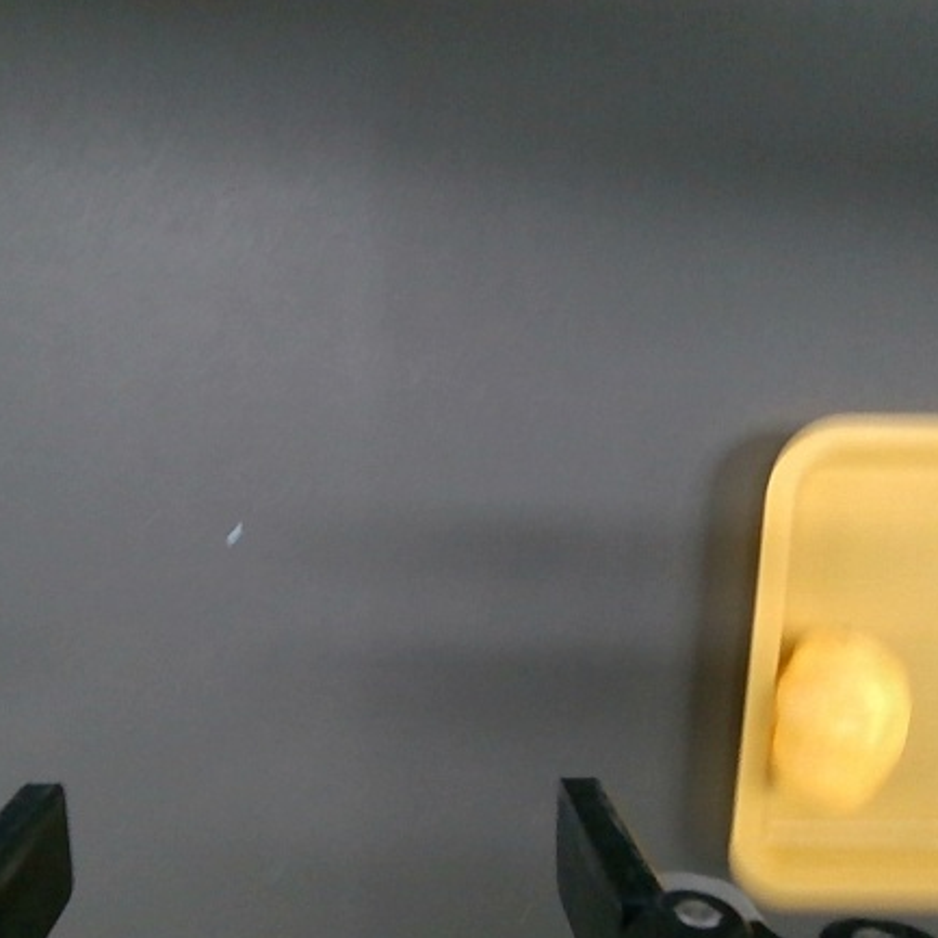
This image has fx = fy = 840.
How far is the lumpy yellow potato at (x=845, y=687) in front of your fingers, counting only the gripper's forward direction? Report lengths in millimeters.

Roughly 246 mm.

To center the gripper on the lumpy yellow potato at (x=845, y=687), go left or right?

Right.

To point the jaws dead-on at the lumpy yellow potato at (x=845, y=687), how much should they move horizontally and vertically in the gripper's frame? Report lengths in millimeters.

Right by 246 mm; down by 43 mm.

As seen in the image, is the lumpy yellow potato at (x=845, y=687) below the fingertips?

No.

